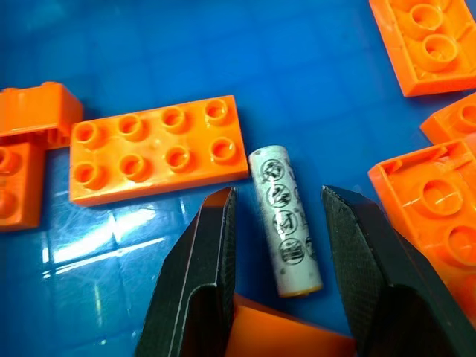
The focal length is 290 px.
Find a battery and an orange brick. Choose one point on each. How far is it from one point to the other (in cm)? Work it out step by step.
Battery: at (293, 256), depth ≈ 9.2 cm
Orange brick: at (139, 154), depth ≈ 10.4 cm
Difference in the image plane ≈ 6.2 cm
Depth difference = 10.4 - 9.2 = 1.2 cm
Straight-line distance = √(difference in the image plane² + depth difference²) = √(6.2² + 1.2²) = 6.3 cm
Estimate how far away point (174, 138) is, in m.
0.106
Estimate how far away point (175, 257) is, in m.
0.069
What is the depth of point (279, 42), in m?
0.129
